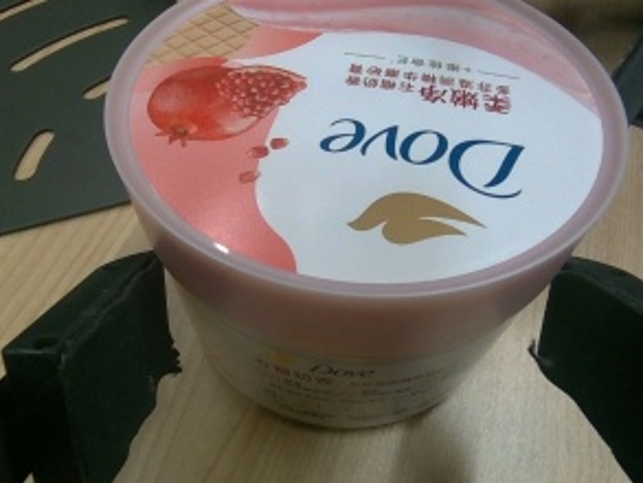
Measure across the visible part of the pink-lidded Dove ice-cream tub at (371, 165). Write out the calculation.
True size ≈ 6.7 cm
Opposite edges: (139, 214), (600, 214)
Size in pixels = 600 − 139 = 461 px
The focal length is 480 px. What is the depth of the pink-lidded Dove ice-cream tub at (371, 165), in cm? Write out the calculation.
Depth = focal length × true size / size in pixels = 480 × 6.7 / 461 = 7.0 cm
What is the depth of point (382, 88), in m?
0.081
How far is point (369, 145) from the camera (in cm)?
7.4
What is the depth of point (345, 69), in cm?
8.3
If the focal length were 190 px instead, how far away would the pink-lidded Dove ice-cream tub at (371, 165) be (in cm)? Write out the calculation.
Depth = focal length × true size / size in pixels = 190 × 6.7 / 461 = 2.8 cm
